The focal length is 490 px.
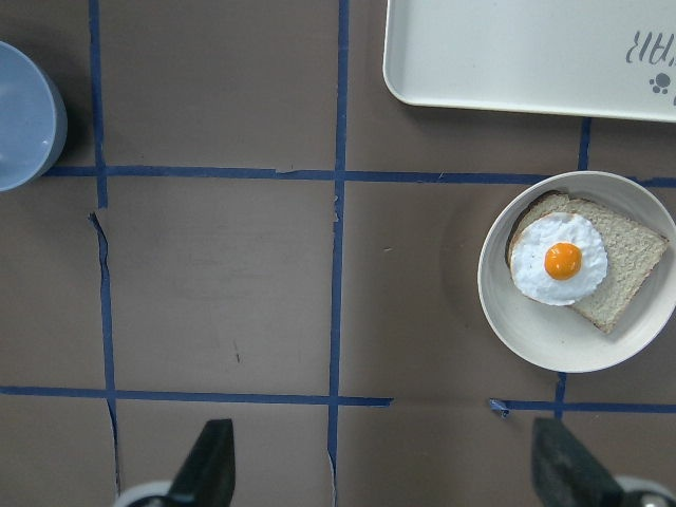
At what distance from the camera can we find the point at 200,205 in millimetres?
497

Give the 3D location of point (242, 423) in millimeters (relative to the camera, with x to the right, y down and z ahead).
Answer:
(-107, 182, 531)

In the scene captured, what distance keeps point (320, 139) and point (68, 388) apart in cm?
37.9

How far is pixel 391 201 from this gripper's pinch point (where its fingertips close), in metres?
0.354

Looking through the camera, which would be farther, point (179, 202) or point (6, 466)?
point (6, 466)

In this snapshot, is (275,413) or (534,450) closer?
(534,450)

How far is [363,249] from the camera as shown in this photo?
50.1 centimetres

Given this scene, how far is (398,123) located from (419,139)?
0.027 metres

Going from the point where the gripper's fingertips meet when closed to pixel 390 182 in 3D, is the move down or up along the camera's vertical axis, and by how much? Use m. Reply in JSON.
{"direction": "up", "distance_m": 0.131}

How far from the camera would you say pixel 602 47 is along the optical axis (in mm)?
468

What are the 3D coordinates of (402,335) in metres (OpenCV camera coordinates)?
(0.065, 0.084, 0.514)

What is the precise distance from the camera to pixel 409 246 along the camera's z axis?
500 mm

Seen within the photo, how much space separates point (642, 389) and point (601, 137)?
0.269 meters

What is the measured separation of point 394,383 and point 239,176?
270 millimetres

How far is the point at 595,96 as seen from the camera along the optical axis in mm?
474

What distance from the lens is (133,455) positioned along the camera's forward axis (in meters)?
0.538

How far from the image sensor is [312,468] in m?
0.537

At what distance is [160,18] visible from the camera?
0.471 m

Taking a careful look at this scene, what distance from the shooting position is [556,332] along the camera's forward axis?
0.507 m

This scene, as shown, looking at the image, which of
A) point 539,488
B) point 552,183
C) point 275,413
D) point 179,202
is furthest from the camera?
point 275,413

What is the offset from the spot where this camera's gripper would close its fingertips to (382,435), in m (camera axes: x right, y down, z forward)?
(0.033, 0.138, 0.370)

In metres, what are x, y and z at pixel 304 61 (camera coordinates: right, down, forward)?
(-0.035, -0.188, 0.475)

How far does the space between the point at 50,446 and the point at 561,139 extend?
631mm

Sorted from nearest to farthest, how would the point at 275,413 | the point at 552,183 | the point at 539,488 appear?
the point at 539,488
the point at 552,183
the point at 275,413

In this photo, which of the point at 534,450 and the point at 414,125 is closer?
the point at 534,450

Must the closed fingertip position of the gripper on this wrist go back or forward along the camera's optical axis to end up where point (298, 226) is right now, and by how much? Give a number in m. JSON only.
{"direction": "forward", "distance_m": 0.338}

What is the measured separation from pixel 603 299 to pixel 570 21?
0.271 metres
